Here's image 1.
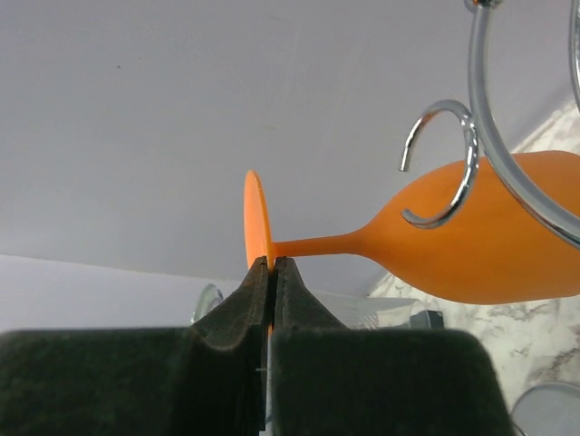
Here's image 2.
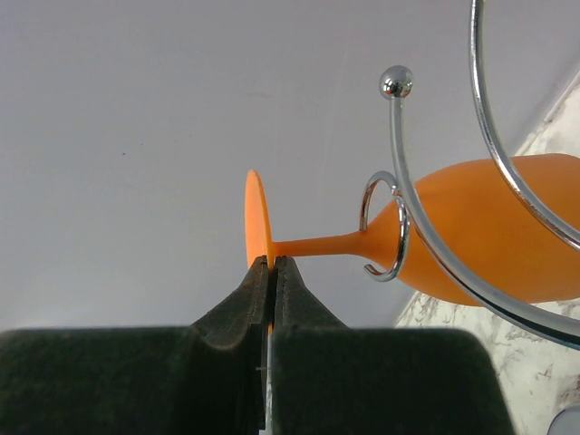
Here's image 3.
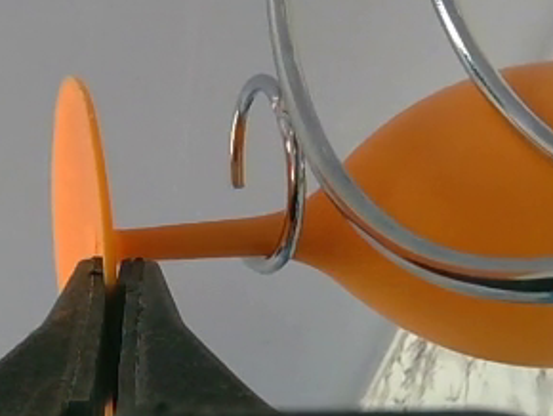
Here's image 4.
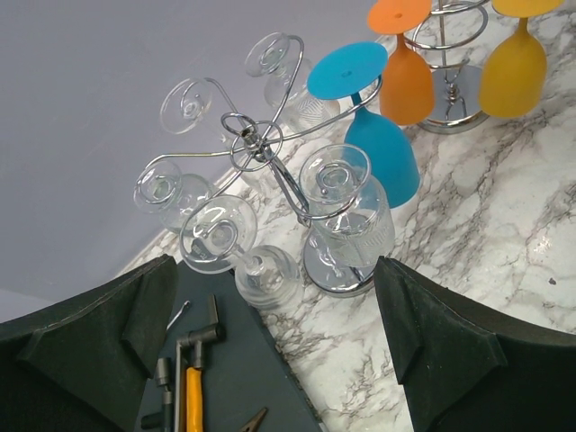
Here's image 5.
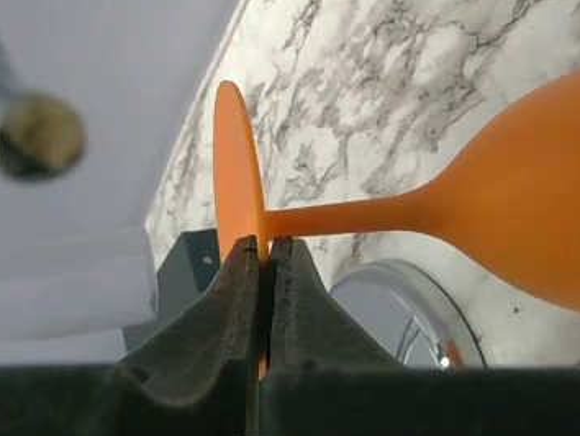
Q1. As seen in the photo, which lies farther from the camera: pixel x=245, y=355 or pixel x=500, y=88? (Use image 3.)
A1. Pixel x=245, y=355.

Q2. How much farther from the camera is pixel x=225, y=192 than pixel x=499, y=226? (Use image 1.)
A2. 44.0 centimeters.

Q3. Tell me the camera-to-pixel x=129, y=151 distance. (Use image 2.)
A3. 44.3 centimeters.

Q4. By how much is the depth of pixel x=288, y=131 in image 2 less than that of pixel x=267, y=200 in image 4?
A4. 29.3 centimeters.

